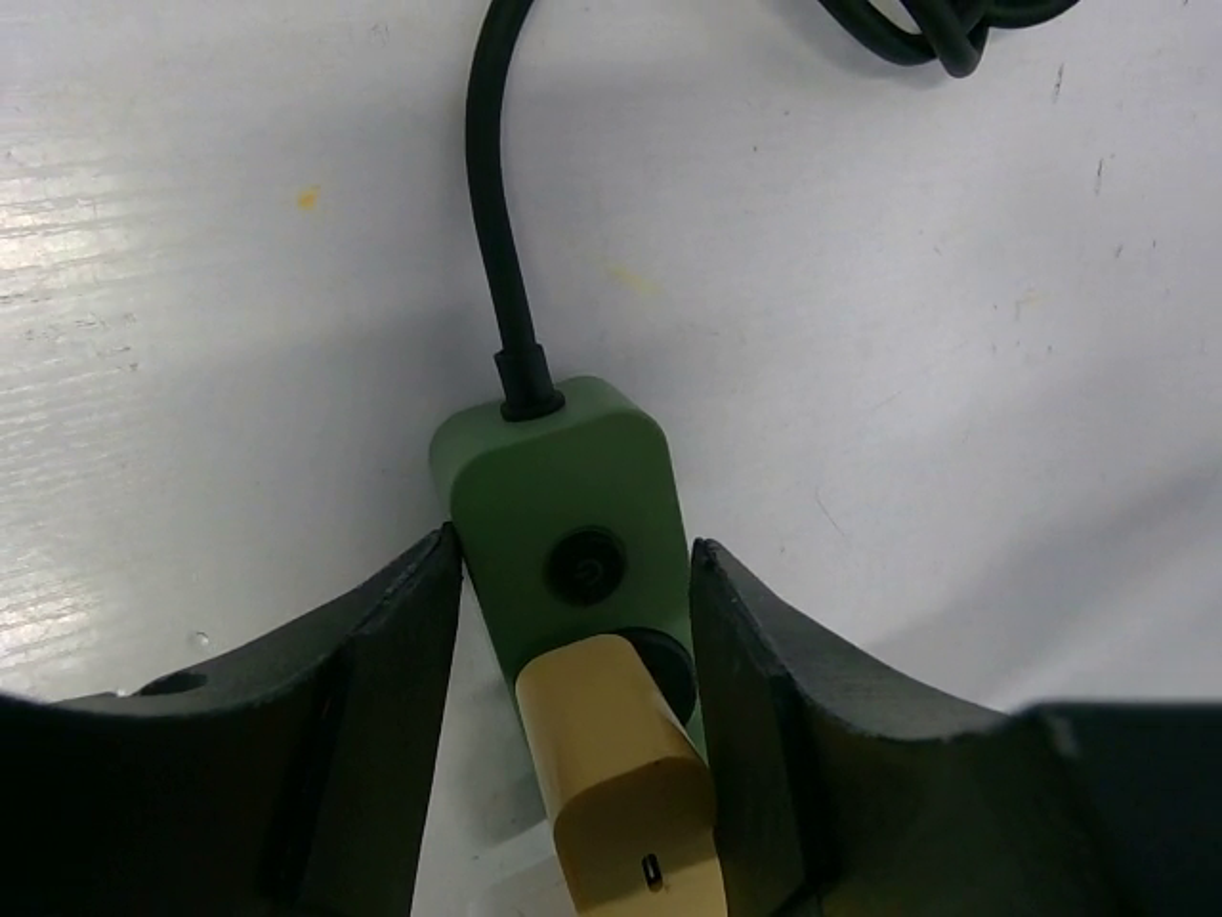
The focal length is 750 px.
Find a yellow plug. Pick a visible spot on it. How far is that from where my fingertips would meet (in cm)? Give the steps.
Where the fingertips would meet: pixel (578, 552), depth ≈ 14.9 cm
Yellow plug: pixel (625, 784), depth ≈ 11.4 cm
Forward = object depth - fingertip depth = 11.4 - 14.9 = -3.5 cm
Right of the fingertips ≈ 0.9 cm
Down from the fingertips ≈ 3.1 cm
Distance = √(forward² + right² + down²) = √((-3.5)² + 0.9² + 3.1²) = 4.8 cm
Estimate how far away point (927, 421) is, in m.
0.229
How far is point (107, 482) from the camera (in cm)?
13.8
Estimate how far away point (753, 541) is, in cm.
21.1
